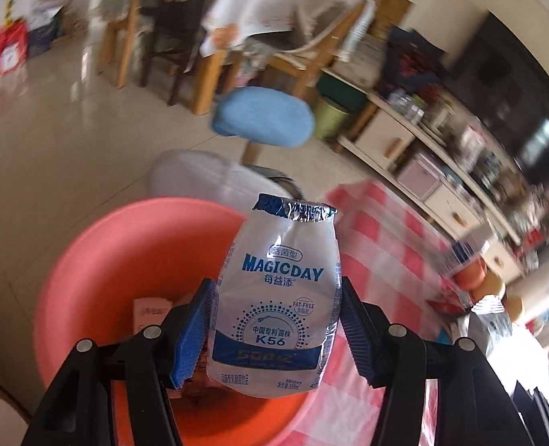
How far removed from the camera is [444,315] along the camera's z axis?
294mm

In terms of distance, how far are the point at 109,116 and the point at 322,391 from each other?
133.3cm

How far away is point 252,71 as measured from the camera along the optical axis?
1.328 metres

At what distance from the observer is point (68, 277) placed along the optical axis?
132mm

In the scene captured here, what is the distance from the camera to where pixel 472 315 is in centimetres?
25.9

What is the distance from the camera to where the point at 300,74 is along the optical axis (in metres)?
1.073

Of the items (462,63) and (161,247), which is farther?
(462,63)

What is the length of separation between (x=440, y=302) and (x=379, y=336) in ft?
1.100

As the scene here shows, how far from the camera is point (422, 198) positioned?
1.301 metres

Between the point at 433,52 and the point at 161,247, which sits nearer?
the point at 161,247

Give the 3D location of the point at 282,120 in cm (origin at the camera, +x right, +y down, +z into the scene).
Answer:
(1.9, -24.2, 55.2)

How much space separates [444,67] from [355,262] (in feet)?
5.028

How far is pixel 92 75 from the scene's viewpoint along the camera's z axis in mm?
1109

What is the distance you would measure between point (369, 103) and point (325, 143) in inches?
15.76

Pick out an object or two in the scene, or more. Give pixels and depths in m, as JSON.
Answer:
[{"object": "grey cushion", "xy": [196, 175], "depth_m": 0.302}, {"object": "pink plastic basin", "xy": [123, 260], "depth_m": 0.194}, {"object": "small carton", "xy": [149, 310], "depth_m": 0.260}, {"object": "low cabinet", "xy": [417, 155], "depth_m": 1.187}, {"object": "blue-cushioned stool", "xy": [262, 117], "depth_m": 0.522}]

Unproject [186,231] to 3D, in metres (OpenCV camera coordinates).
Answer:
(-0.080, 0.008, 0.218)

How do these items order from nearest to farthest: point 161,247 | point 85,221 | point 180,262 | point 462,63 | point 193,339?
point 193,339 → point 161,247 → point 180,262 → point 85,221 → point 462,63

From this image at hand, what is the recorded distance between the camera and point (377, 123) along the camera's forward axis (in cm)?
123.2
